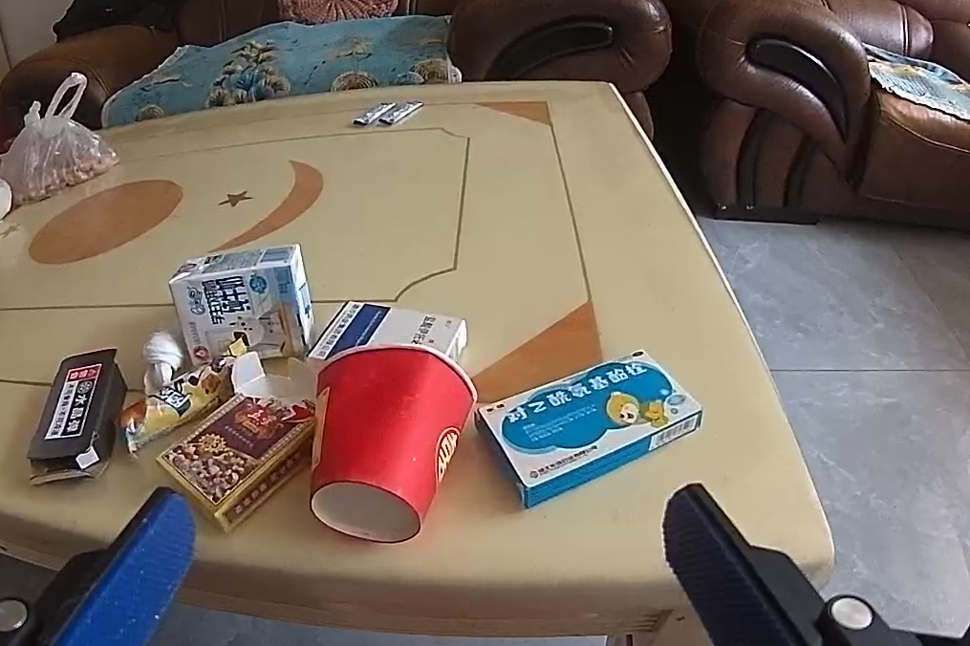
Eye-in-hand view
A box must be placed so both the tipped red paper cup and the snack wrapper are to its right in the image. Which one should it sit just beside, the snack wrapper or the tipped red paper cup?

the snack wrapper

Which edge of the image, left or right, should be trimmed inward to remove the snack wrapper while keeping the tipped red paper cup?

left

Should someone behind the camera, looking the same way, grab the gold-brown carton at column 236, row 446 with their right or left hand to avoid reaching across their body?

left

